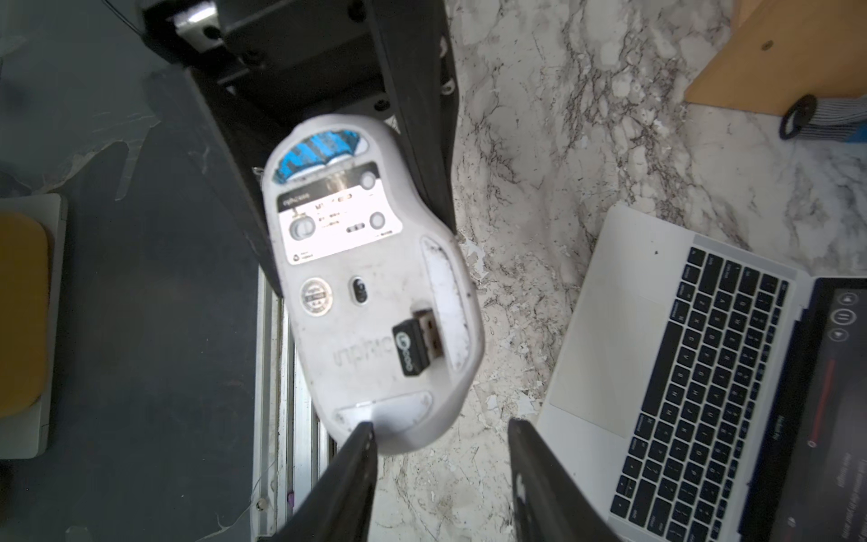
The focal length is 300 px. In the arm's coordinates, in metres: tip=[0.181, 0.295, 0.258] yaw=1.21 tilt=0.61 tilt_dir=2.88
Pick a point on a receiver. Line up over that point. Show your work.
Receiver: pixel (418, 344)
Where the gripper would land: (437, 442)
Gap right in the picture ≈ -0.004 m
Gap up in the picture ≈ 0.028 m
Picture right, in the arm's axes = (cos(yaw), sin(yaw)) = (cos(1.21), sin(1.21)) = (0.353, 0.936)
Picture up, in the arm's axes = (-sin(yaw), cos(yaw)) = (-0.936, 0.353)
Move = gap right * picture right + gap up * picture up = -0.004 * (0.353, 0.936) + 0.028 * (-0.936, 0.353) = (-0.028, 0.006) m
Target = tip + move = (0.181, 0.295) + (-0.028, 0.006) = (0.153, 0.301) m
Distance to move = sqrt((-0.028)^2 + 0.006^2) = 0.029 m
Lined up before the move (within 0.02 m)? 0.029 >= 0.02, so no
